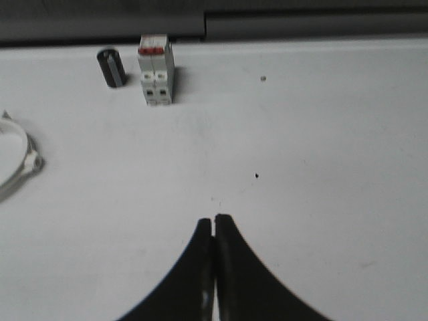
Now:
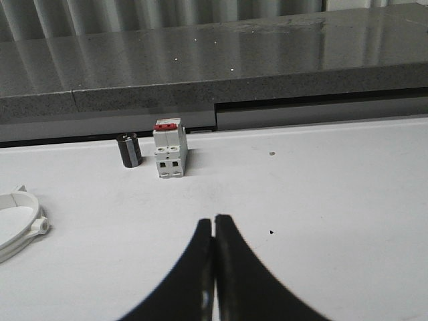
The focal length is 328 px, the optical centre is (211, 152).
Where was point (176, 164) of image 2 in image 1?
[164, 93]
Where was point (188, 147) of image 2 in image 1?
[176, 65]
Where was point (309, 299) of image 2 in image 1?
[285, 244]
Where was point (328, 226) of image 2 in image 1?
[308, 171]
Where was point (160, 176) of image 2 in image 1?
[147, 102]
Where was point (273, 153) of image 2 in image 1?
[265, 78]
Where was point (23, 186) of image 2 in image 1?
[5, 112]
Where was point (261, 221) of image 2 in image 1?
[247, 163]
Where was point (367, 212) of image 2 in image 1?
[347, 157]
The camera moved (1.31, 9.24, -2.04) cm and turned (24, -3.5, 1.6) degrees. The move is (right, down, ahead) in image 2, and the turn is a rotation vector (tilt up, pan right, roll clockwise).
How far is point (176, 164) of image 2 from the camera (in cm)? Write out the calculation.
In image 1: (164, 93)
Lens distortion: small
With the camera's turn undone = (164, 93) rotated by (-24, 3.5, -1.6) degrees = (184, 234)
Parallax in y = 234 - 164 = 70 px
Pixels from centre = 234 - 152 = 82 px
Depth = (focal length * move down - pixels from centre * move ahead) / parallax = (328 * 9.24 - 82 * (-2.04)) / 70 = (3030.72 - (-167.28)) / 70 = 3198 / 70 = 45.7 cm
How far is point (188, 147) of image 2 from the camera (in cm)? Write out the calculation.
In image 1: (176, 65)
Lens distortion: small
With the camera's turn undone = (176, 65) rotated by (-24, 3.5, -1.6) degrees = (197, 206)
Parallax in y = 206 - 147 = 59 px
Pixels from centre = 206 - 152 = 54 px
Depth = (focal length * move down - pixels from centre * move ahead) / parallax = (328 * 9.24 - 54 * (-2.04)) / 59 = (3030.72 - (-110.16)) / 59 = 3140.88 / 59 = 53.2 cm
